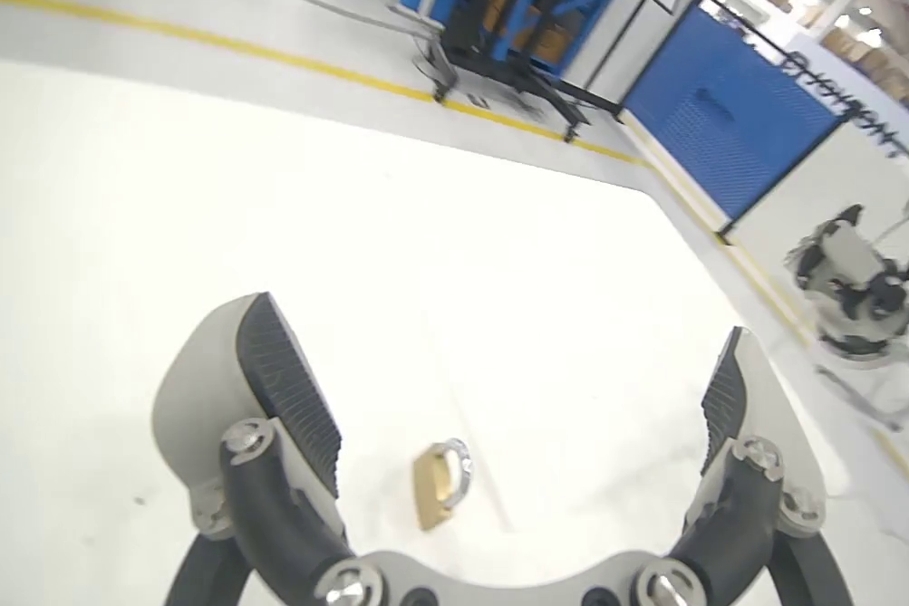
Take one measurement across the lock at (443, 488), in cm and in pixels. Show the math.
Actual span ≈ 4.4 cm
Edge pixels: (440, 442), (446, 520)
Span in the image = sqrt((446 - 440)^2 + (520 - 442)^2) = 78 px
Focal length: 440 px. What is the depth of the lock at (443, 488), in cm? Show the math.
Distance = focal length * actual span / span in the image = 440 * 4.4 / 78 = 24.8 cm
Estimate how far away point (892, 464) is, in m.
2.430
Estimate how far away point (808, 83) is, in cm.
264.6
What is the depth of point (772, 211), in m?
2.920
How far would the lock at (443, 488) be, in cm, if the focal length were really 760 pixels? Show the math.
Distance = focal length * actual span / span in the image = 760 * 4.4 / 78 = 42.9 cm
